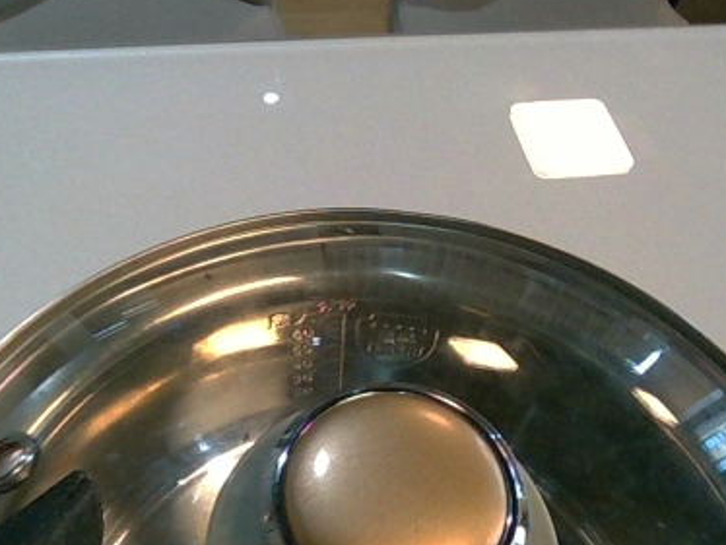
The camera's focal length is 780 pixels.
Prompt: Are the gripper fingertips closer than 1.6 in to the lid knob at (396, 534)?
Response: yes

